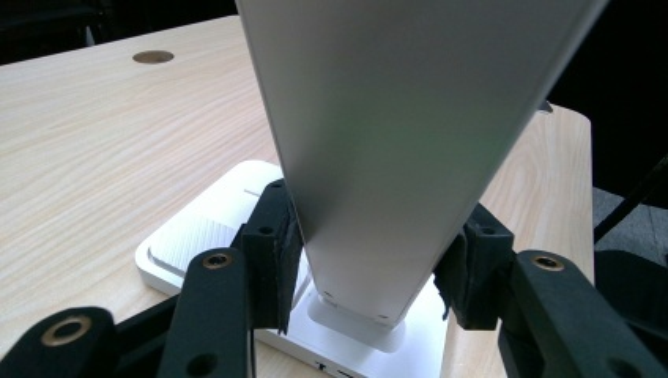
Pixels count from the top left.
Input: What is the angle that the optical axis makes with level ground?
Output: 39°.
